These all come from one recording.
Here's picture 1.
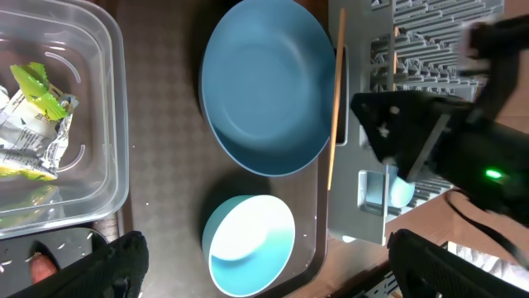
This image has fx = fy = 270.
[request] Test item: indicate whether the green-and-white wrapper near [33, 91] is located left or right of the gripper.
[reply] left
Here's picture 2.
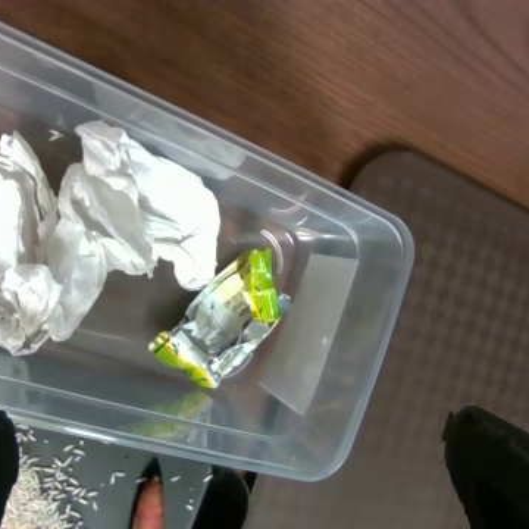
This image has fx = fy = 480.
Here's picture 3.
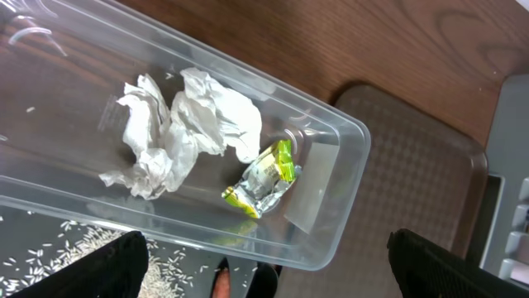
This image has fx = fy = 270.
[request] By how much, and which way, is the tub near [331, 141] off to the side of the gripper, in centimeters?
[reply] right 6.5 cm
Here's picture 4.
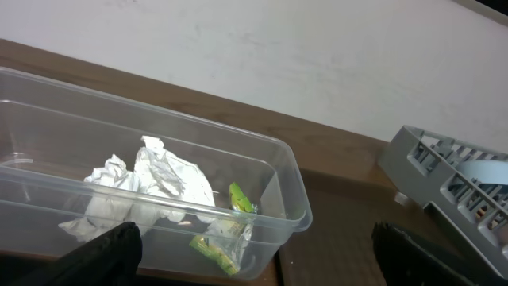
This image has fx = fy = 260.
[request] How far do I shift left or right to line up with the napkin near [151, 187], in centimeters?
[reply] left 10.1 cm
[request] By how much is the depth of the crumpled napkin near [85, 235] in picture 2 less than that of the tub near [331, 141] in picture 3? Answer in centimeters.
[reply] 4.6 cm
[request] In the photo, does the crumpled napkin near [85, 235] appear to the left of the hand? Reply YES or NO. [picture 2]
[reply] YES
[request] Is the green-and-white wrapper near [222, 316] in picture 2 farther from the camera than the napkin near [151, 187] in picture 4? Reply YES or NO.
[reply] YES
